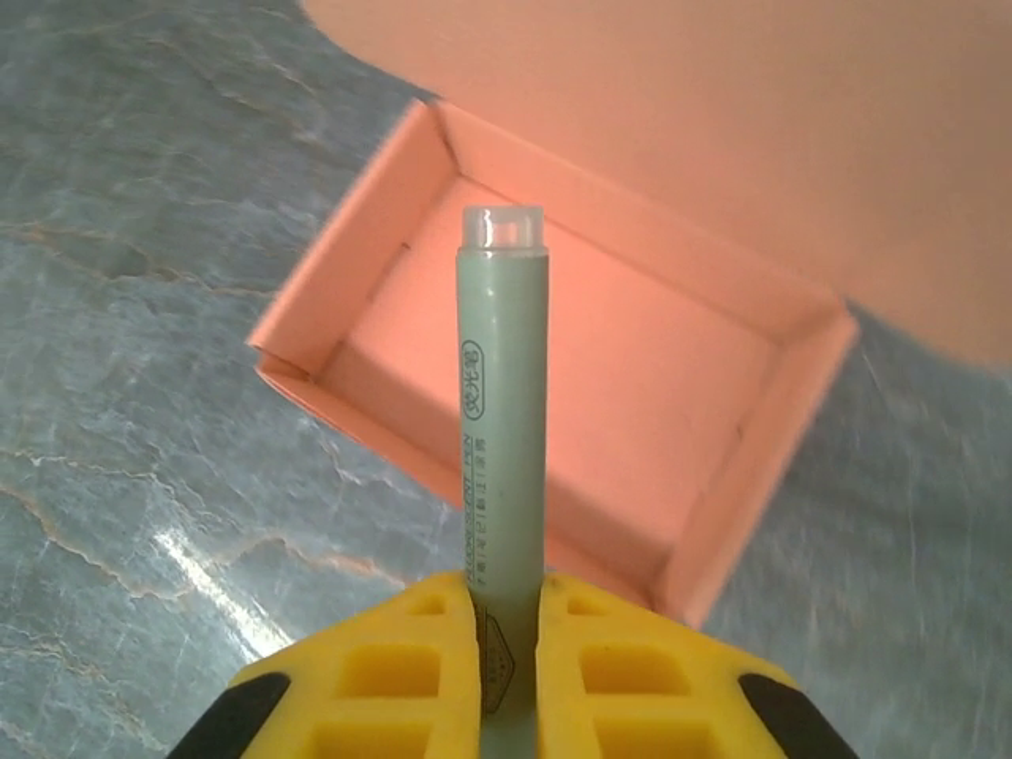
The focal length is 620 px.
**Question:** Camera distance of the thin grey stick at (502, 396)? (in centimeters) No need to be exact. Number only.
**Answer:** 7

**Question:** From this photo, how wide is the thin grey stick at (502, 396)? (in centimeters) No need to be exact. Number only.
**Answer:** 1

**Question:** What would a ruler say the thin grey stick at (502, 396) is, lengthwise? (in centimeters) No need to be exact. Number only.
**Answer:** 6

